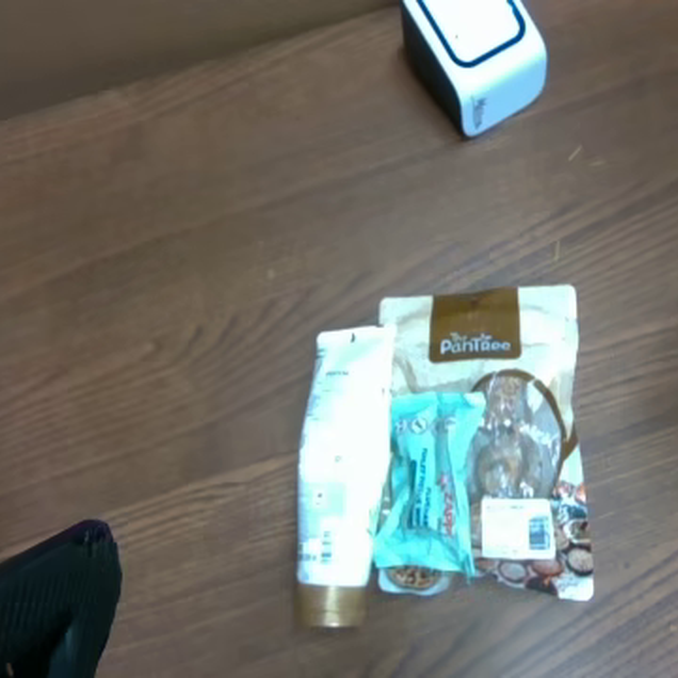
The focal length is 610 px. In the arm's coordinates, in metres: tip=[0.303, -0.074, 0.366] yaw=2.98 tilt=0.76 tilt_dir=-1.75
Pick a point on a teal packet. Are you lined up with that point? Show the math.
Teal packet: pixel (422, 539)
Spot straight below the gripper: (421, 539)
Error right in the picture ~ 0.001 m
Error up in the picture ~ 0.000 m
Picture right, in the arm's axes = (cos(yaw), sin(yaw)) = (cos(2.98), sin(2.98)) = (-0.987, 0.161)
Picture up, in the arm's axes = (-sin(yaw), cos(yaw)) = (-0.161, -0.987)
Move = error right * picture right + error up * picture up = 0.001 * (-0.987, 0.161) + 0.000 * (-0.161, -0.987) = (-0.001, 0.000) m
New position = tip + move = (0.303, -0.074) + (-0.001, 0.000) = (0.302, -0.074) m
Length of the move = sqrt((-0.001)**2 + 0.000**2) = 0.001 m
Lined up (within 0.02 m)? 0.001 < 0.02, so yes
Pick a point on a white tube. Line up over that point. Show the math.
White tube: pixel (343, 441)
Spot straight below the gripper: (421, 539)
Error right in the picture ~ -0.058 m
Error up in the picture ~ 0.068 m
Picture right, in the arm's axes = (cos(yaw), sin(yaw)) = (cos(2.98), sin(2.98)) = (-0.987, 0.161)
Picture up, in the arm's axes = (-sin(yaw), cos(yaw)) = (-0.161, -0.987)
Move = error right * picture right + error up * picture up = -0.058 * (-0.987, 0.161) + 0.068 * (-0.161, -0.987) = (0.046, -0.076) m
New position = tip + move = (0.303, -0.074) + (0.046, -0.076) = (0.349, -0.150) m
Length of the move = sqrt(0.046**2 + (-0.076)**2) = 0.089 m
Lined up to begin with (within 0.02 m)? 0.089 >= 0.02, so no
